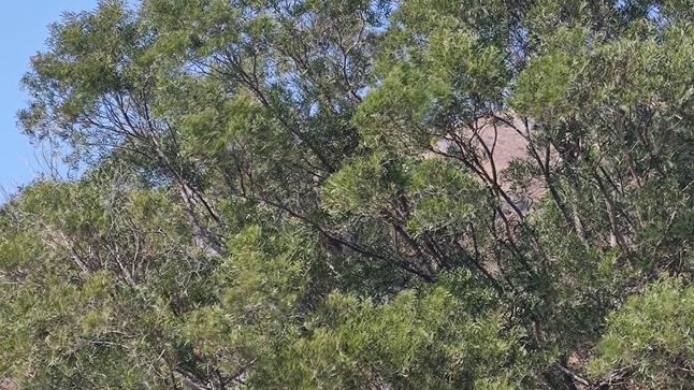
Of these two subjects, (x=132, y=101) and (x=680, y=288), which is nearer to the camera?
(x=680, y=288)

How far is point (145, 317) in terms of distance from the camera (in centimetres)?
1426

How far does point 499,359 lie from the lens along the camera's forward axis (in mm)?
13591

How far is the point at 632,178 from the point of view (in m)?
16.6

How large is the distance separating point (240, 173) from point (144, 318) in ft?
10.2

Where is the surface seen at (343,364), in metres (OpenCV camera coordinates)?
(-0.04, 1.92, 12.94)

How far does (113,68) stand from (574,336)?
815 centimetres

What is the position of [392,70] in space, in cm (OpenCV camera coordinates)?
(60, -163, 1505)

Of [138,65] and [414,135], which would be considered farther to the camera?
[138,65]

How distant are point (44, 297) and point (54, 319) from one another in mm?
326

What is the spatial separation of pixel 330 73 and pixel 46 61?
14.2ft

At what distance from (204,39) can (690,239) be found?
7.74 meters

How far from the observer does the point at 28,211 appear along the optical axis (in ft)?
50.8

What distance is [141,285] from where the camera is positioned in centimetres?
1513

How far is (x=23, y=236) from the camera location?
49.4 feet

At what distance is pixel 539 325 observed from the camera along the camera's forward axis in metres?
15.5

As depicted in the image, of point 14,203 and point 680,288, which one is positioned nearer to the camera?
point 680,288

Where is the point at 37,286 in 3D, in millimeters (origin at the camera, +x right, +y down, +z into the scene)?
(-3916, 1172, 15064)

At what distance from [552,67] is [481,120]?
6.36 feet

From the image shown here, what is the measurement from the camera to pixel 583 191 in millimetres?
16395

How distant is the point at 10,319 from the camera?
14635 millimetres
